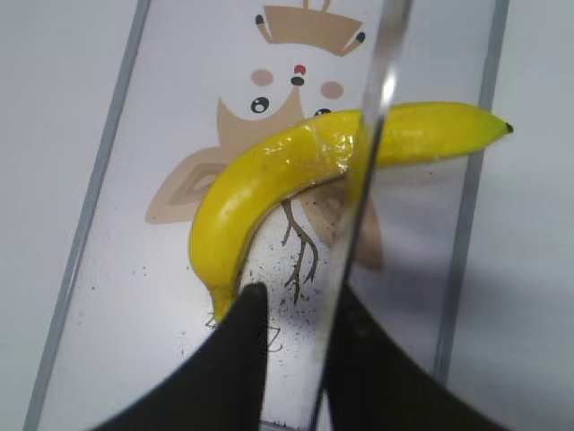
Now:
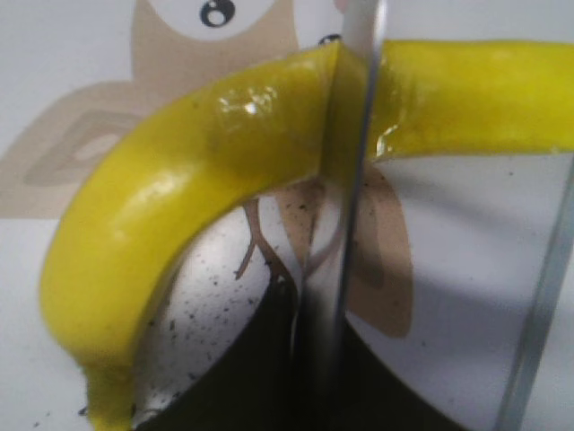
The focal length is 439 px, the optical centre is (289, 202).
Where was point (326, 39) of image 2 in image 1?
[319, 111]
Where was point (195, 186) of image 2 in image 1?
[257, 190]
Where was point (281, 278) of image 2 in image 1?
[307, 243]
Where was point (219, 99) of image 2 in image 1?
[264, 148]
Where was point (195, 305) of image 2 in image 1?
[261, 261]
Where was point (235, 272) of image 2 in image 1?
[282, 242]
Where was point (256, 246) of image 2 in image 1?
[291, 227]
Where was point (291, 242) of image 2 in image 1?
[310, 223]
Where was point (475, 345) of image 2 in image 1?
[425, 273]
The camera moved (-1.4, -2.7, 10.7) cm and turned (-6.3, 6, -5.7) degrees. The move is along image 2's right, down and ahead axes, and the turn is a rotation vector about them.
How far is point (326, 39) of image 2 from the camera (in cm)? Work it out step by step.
In image 1: (319, 111)
Lens distortion: small
Corrected for the turn = (319, 111) rotated by (6.3, -6, 5.7) degrees = (285, 61)
Shift in x = 285 - 326 = -41 px
Pixels from centre = 285 - 289 = -4 px
Depth = (focal length * move right - pixels from centre * move ahead) / shift = (439 * (-1.4) - (-4) * 10.7) / (-41) = (-614.6 - (-42.8)) / (-41) = -571.8 / (-41) = 13.9 cm
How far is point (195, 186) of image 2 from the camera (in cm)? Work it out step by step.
In image 1: (257, 190)
Lens distortion: small
Corrected for the turn = (257, 190) rotated by (6.3, -6, 5.7) degrees = (214, 135)
Shift in y = 135 - 186 = -51 px
Pixels from centre = 135 - 202 = -67 px
Depth = (focal length * move down - pixels from centre * move ahead) / shift = (439 * (-2.7) - (-67) * 10.7) / (-51) = (-1185.3 - (-716.9)) / (-51) = -468.4 / (-51) = 9.2 cm
